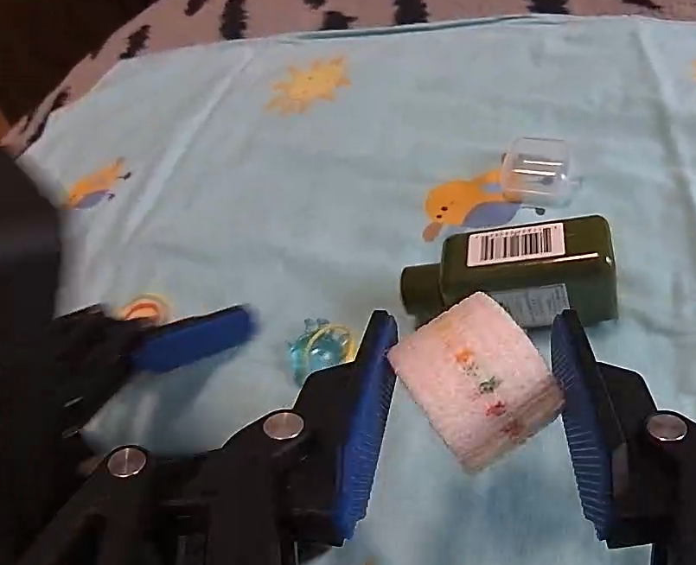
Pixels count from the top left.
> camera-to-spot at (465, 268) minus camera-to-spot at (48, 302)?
Compared with the spot at (48, 302), the spot at (465, 268) is farther from the lens by 95mm.
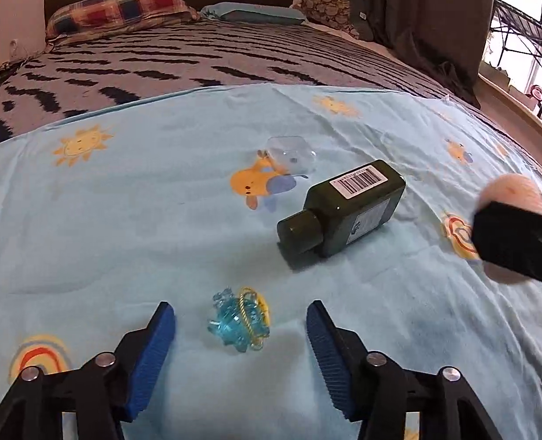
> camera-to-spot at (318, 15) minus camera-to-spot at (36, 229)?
Compared with the spot at (36, 229), the spot at (318, 15) is farther from the lens by 1153mm.
